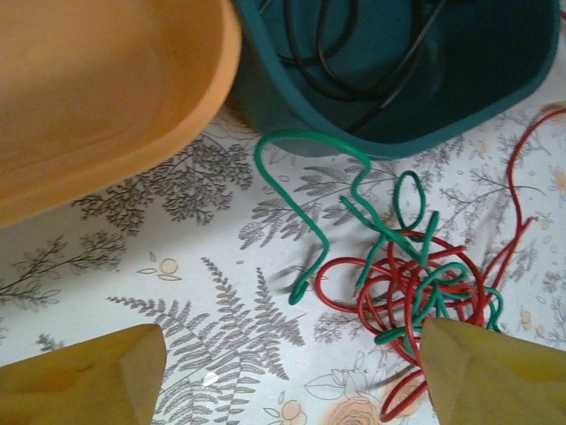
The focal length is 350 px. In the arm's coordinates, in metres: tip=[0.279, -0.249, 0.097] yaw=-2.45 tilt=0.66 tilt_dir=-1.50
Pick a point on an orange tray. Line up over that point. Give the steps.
Orange tray: at (110, 83)
Spot straight below the gripper: (223, 295)
Gap right in the picture ≈ -0.052 m
Gap up in the picture ≈ 0.095 m
Picture right, in the arm's axes = (cos(yaw), sin(yaw)) = (cos(-2.45), sin(-2.45)) = (-0.770, -0.638)
Picture up, in the arm's axes = (-sin(yaw), cos(yaw)) = (0.638, -0.770)
Move = gap right · picture right + gap up · picture up = -0.052 · (-0.770, -0.638) + 0.095 · (0.638, -0.770) = (0.101, -0.040) m
Target = tip + move = (0.279, -0.249) + (0.101, -0.040) = (0.380, -0.289) m
Length of the move = √(0.101² + (-0.040)²) = 0.109 m
Lined up already (within 0.02 m)? 0.109 ≥ 0.02, so no
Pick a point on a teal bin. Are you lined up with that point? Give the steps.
Teal bin: at (488, 49)
Spot straight below the gripper: (223, 295)
Gap right in the picture ≈ 0.135 m
Gap up in the picture ≈ 0.128 m
Picture right, in the arm's axes = (cos(yaw), sin(yaw)) = (cos(-2.45), sin(-2.45)) = (-0.770, -0.638)
Picture up, in the arm's axes = (-sin(yaw), cos(yaw)) = (0.638, -0.770)
Move = gap right · picture right + gap up · picture up = 0.135 · (-0.770, -0.638) + 0.128 · (0.638, -0.770) = (-0.022, -0.185) m
Target = tip + move = (0.279, -0.249) + (-0.022, -0.185) = (0.257, -0.434) m
Length of the move = √((-0.022)² + (-0.185)²) = 0.186 m
Lined up (within 0.02 m)? 0.186 ≥ 0.02, so no
